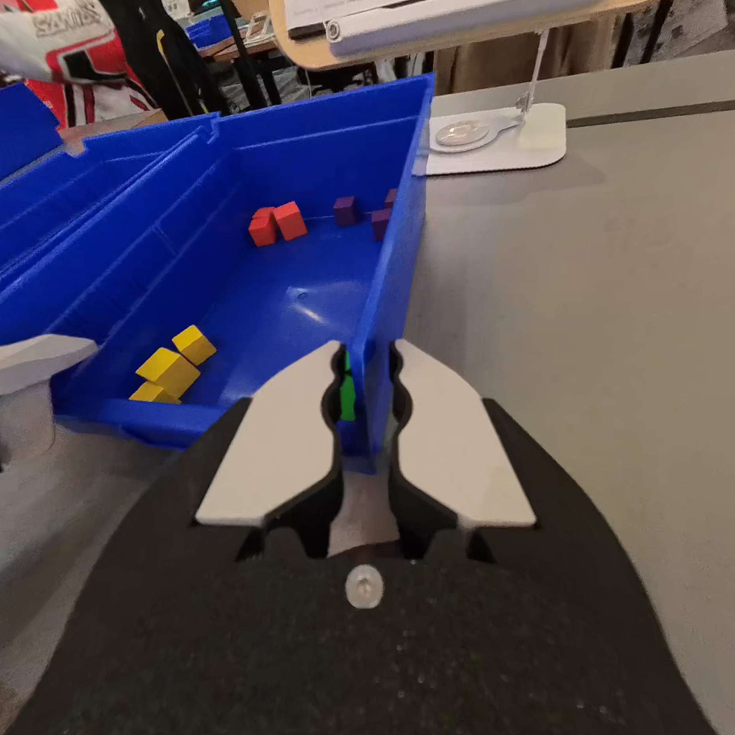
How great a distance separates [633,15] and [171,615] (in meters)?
2.577

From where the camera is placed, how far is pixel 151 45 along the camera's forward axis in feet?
3.448

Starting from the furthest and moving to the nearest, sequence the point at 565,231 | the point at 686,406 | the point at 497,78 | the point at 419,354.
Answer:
the point at 497,78
the point at 565,231
the point at 686,406
the point at 419,354

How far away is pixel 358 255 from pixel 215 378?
0.548 feet

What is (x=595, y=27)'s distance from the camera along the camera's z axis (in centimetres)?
107.2

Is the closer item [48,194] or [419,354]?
[419,354]

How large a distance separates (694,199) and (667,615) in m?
0.299

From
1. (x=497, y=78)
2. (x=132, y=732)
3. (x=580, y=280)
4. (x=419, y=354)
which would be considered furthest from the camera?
(x=497, y=78)

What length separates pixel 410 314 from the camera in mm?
242

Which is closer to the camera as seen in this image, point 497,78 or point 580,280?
point 580,280

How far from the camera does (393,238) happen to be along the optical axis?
0.144 meters

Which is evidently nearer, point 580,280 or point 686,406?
point 686,406

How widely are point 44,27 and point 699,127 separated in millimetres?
1286

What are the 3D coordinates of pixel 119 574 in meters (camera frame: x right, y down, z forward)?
(-0.042, 0.035, 0.054)

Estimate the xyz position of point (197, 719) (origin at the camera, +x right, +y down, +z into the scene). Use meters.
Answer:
(-0.020, 0.042, 0.038)

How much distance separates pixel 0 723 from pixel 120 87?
1.436m

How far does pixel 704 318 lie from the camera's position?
188mm

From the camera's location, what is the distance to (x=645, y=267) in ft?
0.722

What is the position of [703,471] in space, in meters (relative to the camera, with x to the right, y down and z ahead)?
(0.154, 0.047, 0.144)

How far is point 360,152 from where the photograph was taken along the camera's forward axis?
29.4cm

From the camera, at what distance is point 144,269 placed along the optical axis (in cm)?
24.2

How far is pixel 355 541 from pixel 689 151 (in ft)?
1.420

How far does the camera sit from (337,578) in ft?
0.165
